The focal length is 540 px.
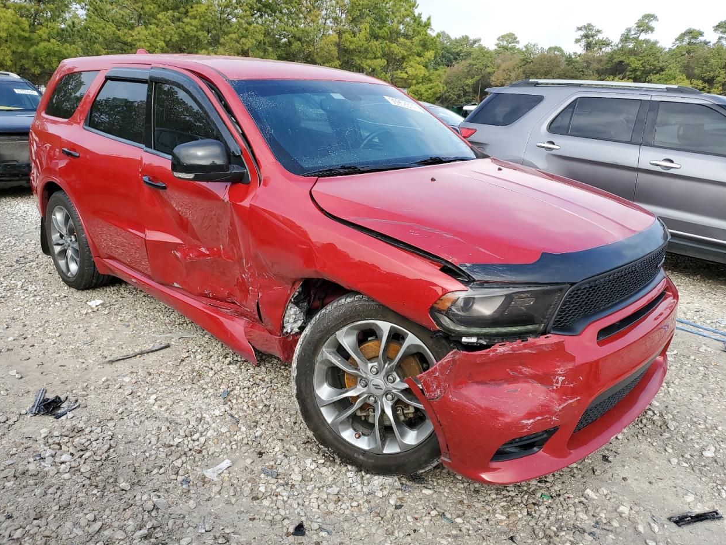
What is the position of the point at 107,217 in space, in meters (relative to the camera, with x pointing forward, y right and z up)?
(3.69, -1.76, 0.38)

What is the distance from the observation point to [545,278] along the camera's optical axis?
1.95m

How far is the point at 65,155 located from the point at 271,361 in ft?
7.37

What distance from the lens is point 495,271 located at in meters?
1.95

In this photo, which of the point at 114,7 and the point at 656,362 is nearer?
the point at 656,362

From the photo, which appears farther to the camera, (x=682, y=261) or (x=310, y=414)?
(x=682, y=261)

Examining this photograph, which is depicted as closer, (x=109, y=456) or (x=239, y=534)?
(x=239, y=534)

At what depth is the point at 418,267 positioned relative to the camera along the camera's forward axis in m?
2.01

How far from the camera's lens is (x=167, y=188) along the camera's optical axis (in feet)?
10.1

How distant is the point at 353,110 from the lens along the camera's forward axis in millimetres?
3195

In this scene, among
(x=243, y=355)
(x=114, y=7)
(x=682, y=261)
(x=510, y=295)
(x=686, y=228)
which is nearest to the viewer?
(x=510, y=295)

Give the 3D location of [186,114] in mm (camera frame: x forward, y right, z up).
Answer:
(3051, -1002, 900)

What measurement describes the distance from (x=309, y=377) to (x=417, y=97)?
131 feet

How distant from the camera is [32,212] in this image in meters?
7.42

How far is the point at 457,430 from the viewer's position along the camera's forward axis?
2.02 m

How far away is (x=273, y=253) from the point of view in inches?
99.1

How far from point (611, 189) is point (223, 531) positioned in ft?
16.4

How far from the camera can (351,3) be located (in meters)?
38.7

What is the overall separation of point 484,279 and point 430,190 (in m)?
0.72

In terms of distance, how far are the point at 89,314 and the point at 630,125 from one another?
5.40 meters

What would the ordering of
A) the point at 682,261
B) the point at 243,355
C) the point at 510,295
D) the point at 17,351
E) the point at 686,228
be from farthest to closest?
the point at 682,261 > the point at 686,228 > the point at 17,351 > the point at 243,355 > the point at 510,295

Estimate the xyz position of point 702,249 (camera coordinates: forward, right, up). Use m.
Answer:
(5.01, 3.15, 0.21)

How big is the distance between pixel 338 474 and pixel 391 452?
1.01 ft
